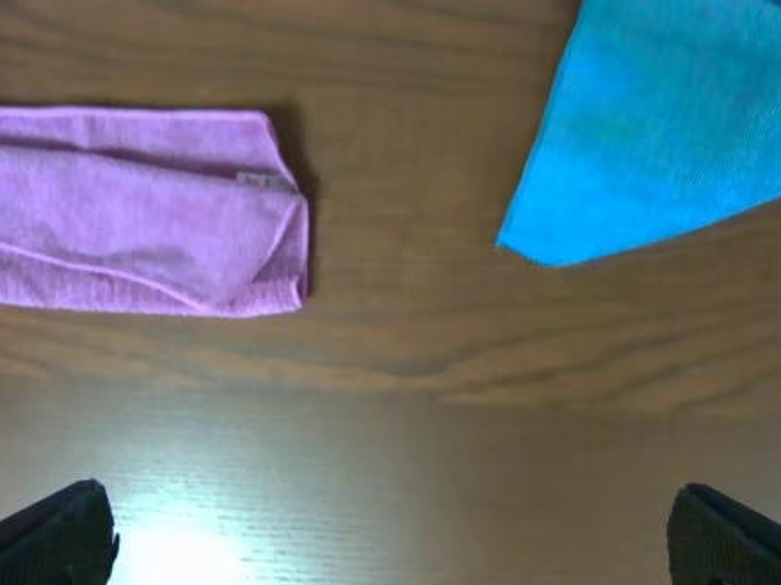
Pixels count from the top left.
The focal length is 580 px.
Q1. left or right of the gripper, the cloth located at (717, 98)? Tell me briefly.
A1. The cloth located at (717, 98)? right.

Q2. How far does the hand have to reach forward to get level with the cloth located at (717, 98)? Tell me briefly.
A2. Around 27.6 cm forward.

